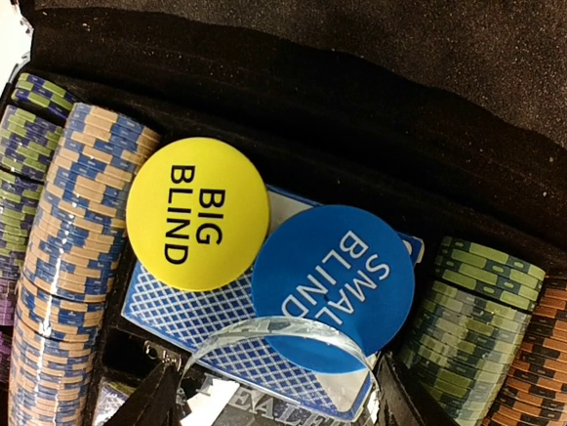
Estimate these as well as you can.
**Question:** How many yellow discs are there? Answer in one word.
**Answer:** One

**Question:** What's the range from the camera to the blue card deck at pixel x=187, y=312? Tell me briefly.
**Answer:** In camera coordinates, the blue card deck at pixel x=187, y=312 has a depth of 0.107 m.

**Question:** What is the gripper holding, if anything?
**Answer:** Nothing

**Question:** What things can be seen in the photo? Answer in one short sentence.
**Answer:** There are stacks of poker chips, a blue-backed deck of cards, a yellow big blind button, a blue small blind button and part of a dealer button in a black case.

